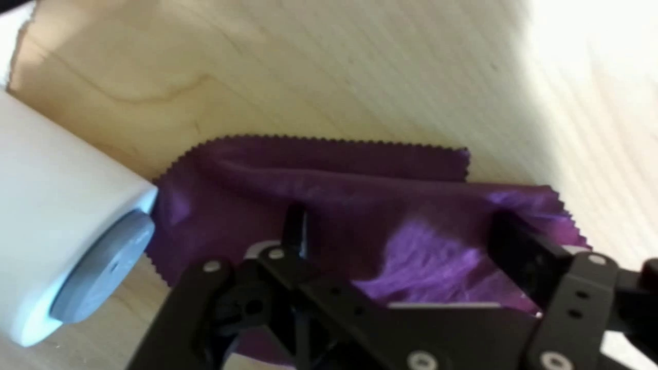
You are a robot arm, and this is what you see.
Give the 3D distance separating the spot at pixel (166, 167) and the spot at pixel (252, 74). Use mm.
About 56mm.
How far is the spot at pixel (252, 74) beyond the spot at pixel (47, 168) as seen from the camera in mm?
About 25mm.
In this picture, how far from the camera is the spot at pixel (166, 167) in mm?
About 162mm.
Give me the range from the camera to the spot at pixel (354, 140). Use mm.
About 152mm.
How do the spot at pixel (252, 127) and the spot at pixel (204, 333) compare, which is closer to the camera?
The spot at pixel (204, 333).
